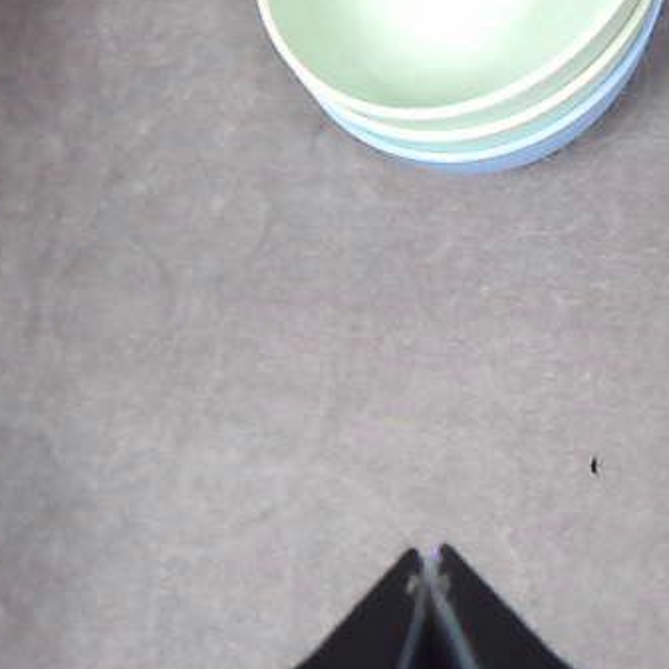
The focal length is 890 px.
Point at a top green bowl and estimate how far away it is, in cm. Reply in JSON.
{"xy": [403, 22], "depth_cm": 37.0}
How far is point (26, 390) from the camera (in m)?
0.395
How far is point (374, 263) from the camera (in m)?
0.365
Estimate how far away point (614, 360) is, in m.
0.335
